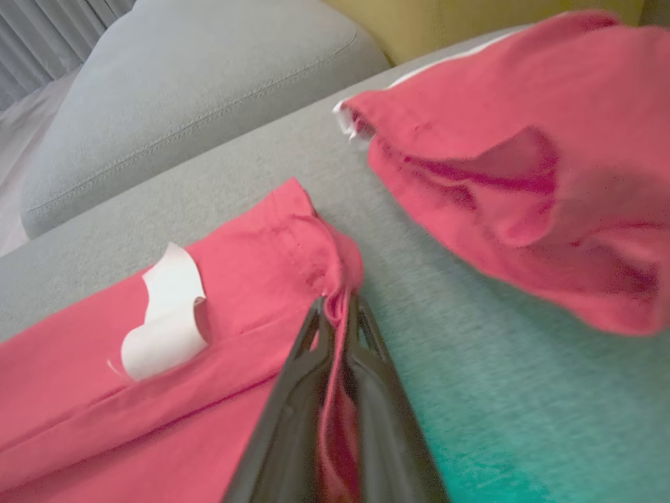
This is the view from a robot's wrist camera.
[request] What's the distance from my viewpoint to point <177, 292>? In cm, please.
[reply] About 14.8 centimetres from the camera.
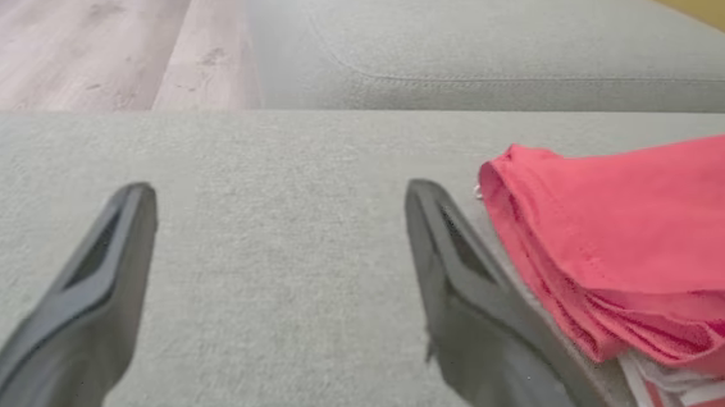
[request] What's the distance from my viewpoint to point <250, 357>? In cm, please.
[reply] About 22.0 centimetres from the camera.
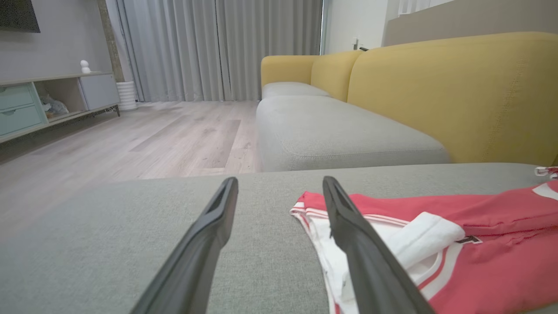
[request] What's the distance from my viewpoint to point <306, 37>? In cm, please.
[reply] About 319.6 centimetres from the camera.
